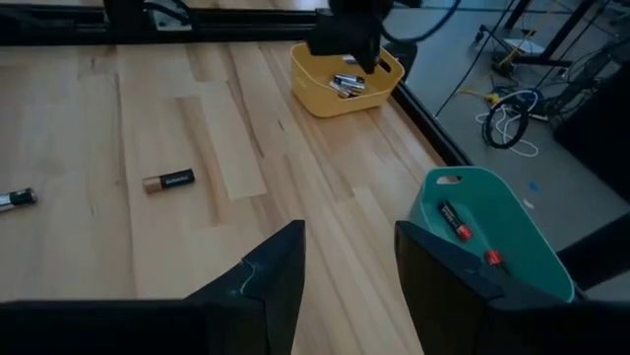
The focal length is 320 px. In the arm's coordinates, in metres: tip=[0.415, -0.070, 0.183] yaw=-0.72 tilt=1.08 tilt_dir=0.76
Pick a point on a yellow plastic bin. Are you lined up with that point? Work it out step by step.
Yellow plastic bin: pixel (320, 100)
Spot straight below the gripper: below the image
Error right in the image ≈ 0.018 m
Error up in the image ≈ 0.296 m
Image right, in the arm's axes = (cos(yaw), sin(yaw)) = (cos(-0.72), sin(-0.72)) = (0.752, -0.659)
Image up, in the arm's axes = (-sin(yaw), cos(yaw)) = (0.659, 0.752)
Move = error right × image right + error up × image up = 0.018 × (0.752, -0.659) + 0.296 × (0.659, 0.752) = (0.209, 0.211) m
Goal = tip + move = (0.415, -0.070) + (0.209, 0.211) = (0.624, 0.141) m
Length of the move = √(0.209² + 0.211²) = 0.297 m
Lined up (within 0.02 m)? 0.297 ≥ 0.02, so no
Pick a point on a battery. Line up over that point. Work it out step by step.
Battery: pixel (447, 211)
Spot straight below the gripper: below the image
Error right in the image ≈ 0.172 m
Error up in the image ≈ 0.156 m
Image right, in the arm's axes = (cos(yaw), sin(yaw)) = (cos(-0.72), sin(-0.72)) = (0.752, -0.659)
Image up, in the arm's axes = (-sin(yaw), cos(yaw)) = (0.659, 0.752)
Move = error right × image right + error up × image up = 0.172 × (0.752, -0.659) + 0.156 × (0.659, 0.752) = (0.232, 0.004) m
Goal = tip + move = (0.415, -0.070) + (0.232, 0.004) = (0.647, -0.066) m
Length of the move = √(0.232² + 0.004²) = 0.232 m
Lined up before moving (within 0.02 m)? 0.232 ≥ 0.02, so no
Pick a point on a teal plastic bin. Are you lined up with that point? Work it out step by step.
Teal plastic bin: pixel (477, 192)
Spot straight below the gripper: below the image
Error right in the image ≈ 0.204 m
Error up in the image ≈ 0.172 m
Image right, in the arm's axes = (cos(yaw), sin(yaw)) = (cos(-0.72), sin(-0.72)) = (0.752, -0.659)
Image up, in the arm's axes = (-sin(yaw), cos(yaw)) = (0.659, 0.752)
Move = error right × image right + error up × image up = 0.204 × (0.752, -0.659) + 0.172 × (0.659, 0.752) = (0.267, -0.005) m
Goal = tip + move = (0.415, -0.070) + (0.267, -0.005) = (0.682, -0.075) m
Length of the move = √(0.267² + (-0.005)²) = 0.267 m
Lined up (within 0.02 m)? 0.267 ≥ 0.02, so no
